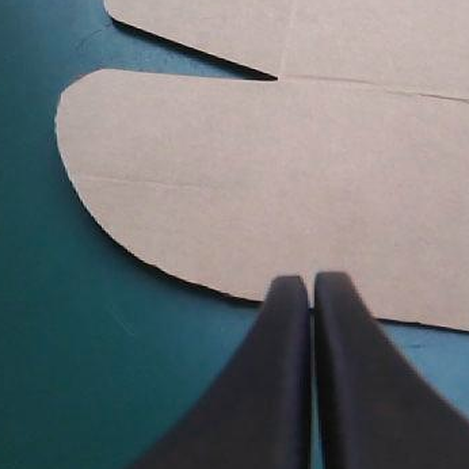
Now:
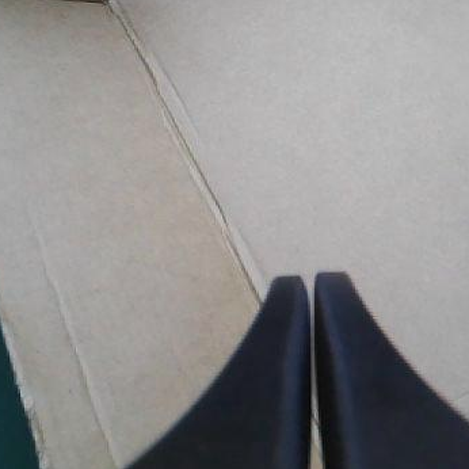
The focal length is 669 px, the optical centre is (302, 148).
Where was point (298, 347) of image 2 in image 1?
on the gripper
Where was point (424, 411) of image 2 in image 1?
on the gripper
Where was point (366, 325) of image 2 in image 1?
on the gripper
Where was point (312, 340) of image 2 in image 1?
on the gripper
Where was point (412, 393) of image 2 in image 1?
on the gripper
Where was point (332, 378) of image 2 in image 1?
on the gripper
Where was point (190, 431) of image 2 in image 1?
on the gripper
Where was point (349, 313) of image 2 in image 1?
on the gripper
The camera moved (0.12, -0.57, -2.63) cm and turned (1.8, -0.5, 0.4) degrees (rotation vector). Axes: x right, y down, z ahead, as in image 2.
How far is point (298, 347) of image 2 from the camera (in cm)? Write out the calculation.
In image 1: it moves with the camera, so can't triangulate
Depth by eye ≈ 9.1 cm
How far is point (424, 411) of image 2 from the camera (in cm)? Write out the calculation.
In image 1: it moves with the camera, so can't triangulate
Depth by eye ≈ 7.4 cm
